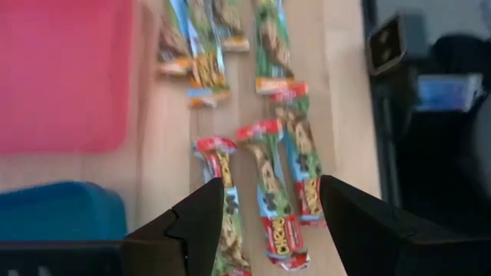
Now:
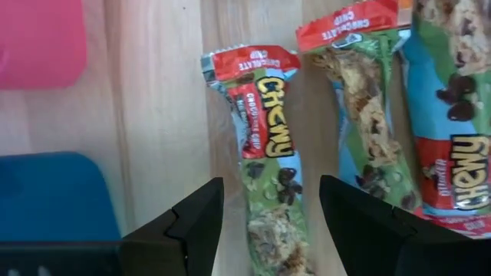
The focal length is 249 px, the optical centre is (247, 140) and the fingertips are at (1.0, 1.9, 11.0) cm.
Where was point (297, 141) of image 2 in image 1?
[236, 183]
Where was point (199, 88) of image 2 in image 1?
[186, 156]
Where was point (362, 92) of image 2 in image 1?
[262, 159]
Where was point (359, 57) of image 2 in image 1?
[260, 144]
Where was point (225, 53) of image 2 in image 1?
[202, 139]
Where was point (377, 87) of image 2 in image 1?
[268, 157]
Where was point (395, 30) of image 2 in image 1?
[276, 134]
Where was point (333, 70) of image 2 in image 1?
[251, 149]
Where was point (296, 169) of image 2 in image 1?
[235, 195]
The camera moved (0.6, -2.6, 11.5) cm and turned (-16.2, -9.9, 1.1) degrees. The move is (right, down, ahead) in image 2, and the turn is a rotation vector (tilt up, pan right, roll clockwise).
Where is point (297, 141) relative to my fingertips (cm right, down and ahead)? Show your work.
Same point in image 1: (236, 183)
Lens distortion: small
With the camera's turn undone = (236, 183) rotated by (16.2, 9.9, -1.1) degrees = (280, 112)
Disparity in y = 112 - 141 = -29 px
Pixels from centre = 112 - 140 = -28 px
Depth = (focal length * move down - pixels from centre * move ahead) / disparity = (249 * (-2.6) - (-28) * 11.5) / (-29) = (-647.4 - (-322)) / (-29) = -325.4 / (-29) = 11.2 cm
Right of the camera = (x - centre x) * depth / focal length = (297 - 247) * 11.2 / 249 = 2.2 cm
Down from the camera = (y - centre y) * depth / focal length = (141 - 140) * 11.2 / 249 = 0.0 cm
Offset = (right, down, depth) - fingertips = (2.2, 0.0, 11.2) - (1.0, 1.9, 11.0) = (1.2, -1.9, 0.2) cm
Is that point where the fingertips would close? maybe
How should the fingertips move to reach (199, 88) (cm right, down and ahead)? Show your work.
Same point in image 1: (186, 156)
Lens distortion: small
With the camera's turn undone = (186, 156) rotated by (16.2, 9.9, -1.1) degrees = (229, 86)
Disparity in x = 229 - 199 = 30 px
Pixels from centre = 229 - 247 = -18 px
Depth = (focal length * move right - pixels from centre * move ahead) / disparity = (249 * 0.6 - (-18) * 11.5) / 30 = (149.4 - (-207)) / 30 = 356.4 / 30 = 11.9 cm
Right of the camera = (x - centre x) * depth / focal length = (199 - 247) * 11.9 / 249 = -2.3 cm
Down from the camera = (y - centre y) * depth / focal length = (88 - 140) * 11.9 / 249 = -2.5 cm
Offset = (right, down, depth) - fingertips = (-2.3, -2.5, 11.9) - (1.0, 1.9, 11.0) = (-3.3, -4.4, 0.9) cm
Is that point where the fingertips would close? no
